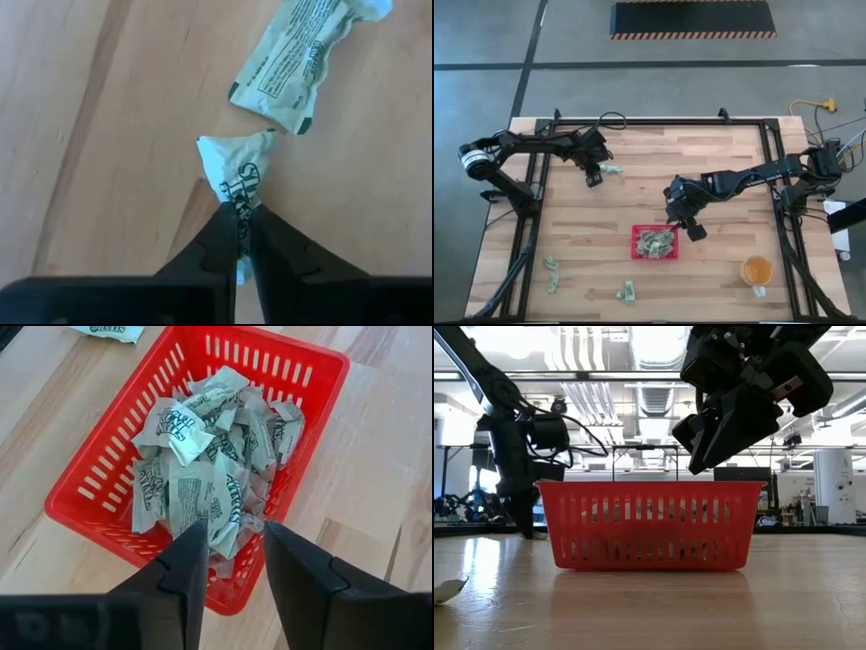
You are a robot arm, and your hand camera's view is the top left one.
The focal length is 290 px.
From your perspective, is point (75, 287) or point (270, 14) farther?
point (270, 14)

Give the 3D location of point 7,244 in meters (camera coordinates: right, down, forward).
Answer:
(-0.083, 0.033, 0.114)

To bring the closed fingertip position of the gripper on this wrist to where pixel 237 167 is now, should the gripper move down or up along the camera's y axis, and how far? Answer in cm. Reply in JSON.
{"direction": "up", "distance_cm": 1.8}

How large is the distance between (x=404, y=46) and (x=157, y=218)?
113mm

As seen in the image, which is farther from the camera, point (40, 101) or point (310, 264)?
point (40, 101)

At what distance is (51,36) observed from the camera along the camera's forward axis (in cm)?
11.0

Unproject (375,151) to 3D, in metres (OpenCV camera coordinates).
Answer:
(0.060, -0.004, 0.109)

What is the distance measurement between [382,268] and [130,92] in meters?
0.117

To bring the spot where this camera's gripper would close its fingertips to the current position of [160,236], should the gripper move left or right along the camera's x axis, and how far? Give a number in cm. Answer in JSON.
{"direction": "left", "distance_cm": 3.2}

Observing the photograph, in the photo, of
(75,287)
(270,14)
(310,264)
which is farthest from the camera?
(270,14)

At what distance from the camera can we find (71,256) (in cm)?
11.4

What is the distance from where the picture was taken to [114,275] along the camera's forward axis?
11.4 centimetres

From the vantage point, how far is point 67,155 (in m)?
0.112

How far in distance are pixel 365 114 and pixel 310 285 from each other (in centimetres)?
7.9

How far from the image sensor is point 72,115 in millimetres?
111

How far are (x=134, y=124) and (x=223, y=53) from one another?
0.140ft

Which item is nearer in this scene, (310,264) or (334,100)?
(310,264)

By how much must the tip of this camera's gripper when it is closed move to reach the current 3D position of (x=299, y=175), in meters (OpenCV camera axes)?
(0.021, -0.015, 0.001)

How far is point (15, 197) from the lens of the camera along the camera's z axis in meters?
0.113

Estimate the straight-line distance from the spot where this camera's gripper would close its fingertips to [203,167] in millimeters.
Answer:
24

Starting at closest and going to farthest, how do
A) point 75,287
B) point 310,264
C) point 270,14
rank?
point 75,287 → point 310,264 → point 270,14

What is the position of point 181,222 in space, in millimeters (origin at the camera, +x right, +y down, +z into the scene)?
(-13, 23, 112)

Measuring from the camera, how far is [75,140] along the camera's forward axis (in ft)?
0.367

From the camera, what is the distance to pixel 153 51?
10.9 cm

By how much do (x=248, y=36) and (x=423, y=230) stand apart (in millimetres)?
99

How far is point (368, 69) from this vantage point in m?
0.108

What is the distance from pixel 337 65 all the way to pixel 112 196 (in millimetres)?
99
